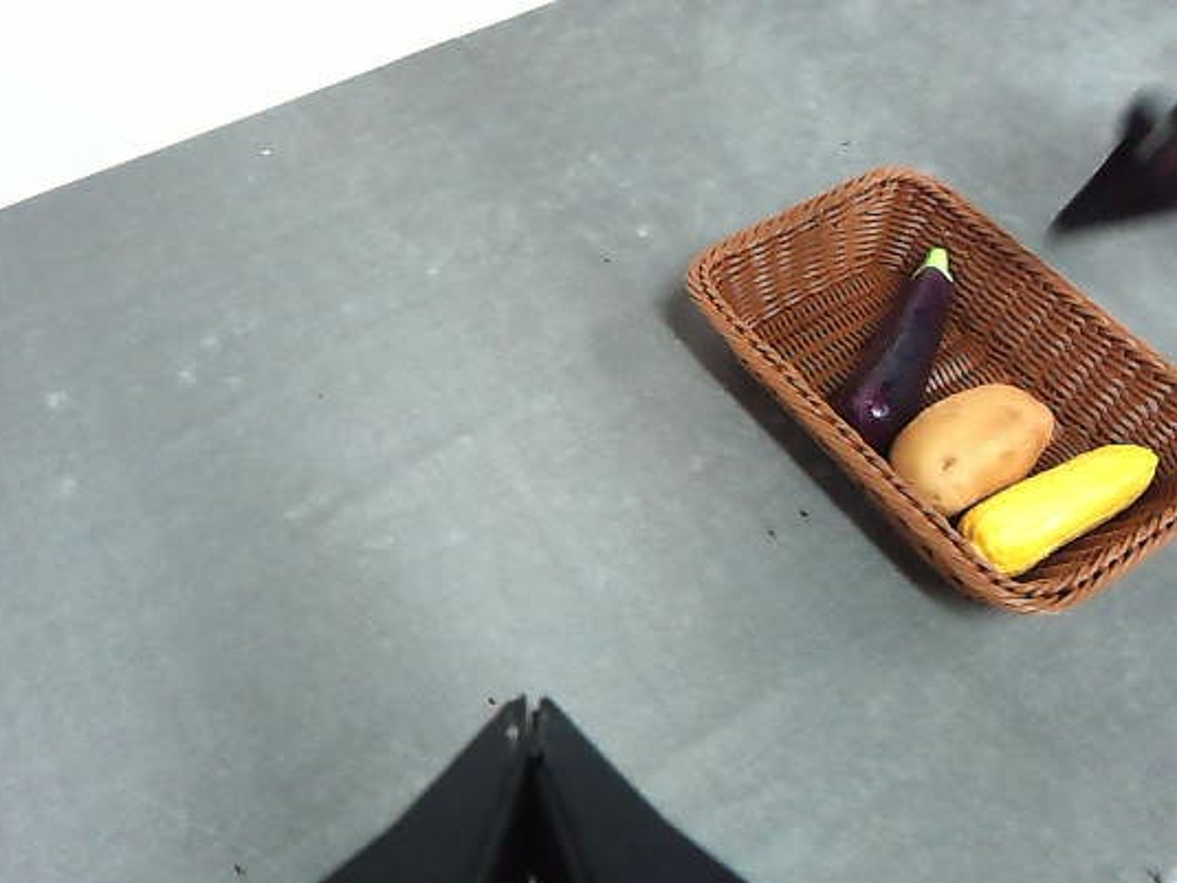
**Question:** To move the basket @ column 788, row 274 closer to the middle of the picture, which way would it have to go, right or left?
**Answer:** left

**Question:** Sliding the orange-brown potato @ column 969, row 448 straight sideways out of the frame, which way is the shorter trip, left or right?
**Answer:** right

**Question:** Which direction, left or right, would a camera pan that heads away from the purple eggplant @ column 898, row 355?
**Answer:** left

